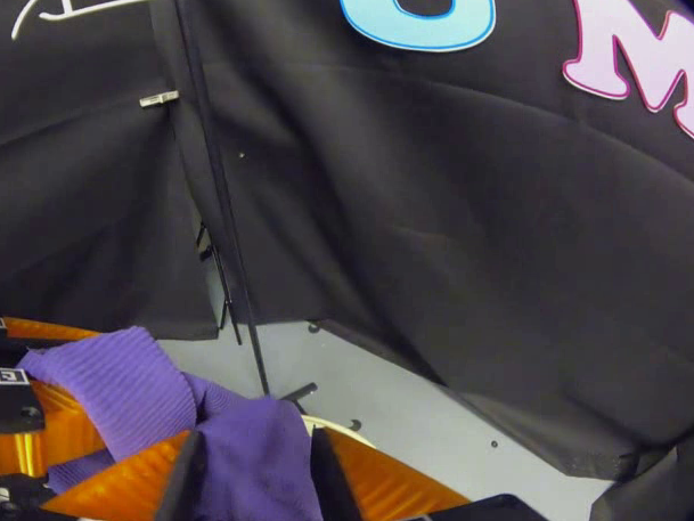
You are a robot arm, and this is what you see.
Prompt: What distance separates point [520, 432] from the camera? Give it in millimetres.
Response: About 826 mm.

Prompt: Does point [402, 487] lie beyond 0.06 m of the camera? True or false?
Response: True.

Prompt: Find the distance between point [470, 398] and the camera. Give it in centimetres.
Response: About 89.4 cm.

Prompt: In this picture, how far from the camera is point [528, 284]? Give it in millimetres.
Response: About 632 mm.

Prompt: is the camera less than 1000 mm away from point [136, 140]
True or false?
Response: True.

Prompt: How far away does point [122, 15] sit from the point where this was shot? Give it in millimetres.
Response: About 472 mm.

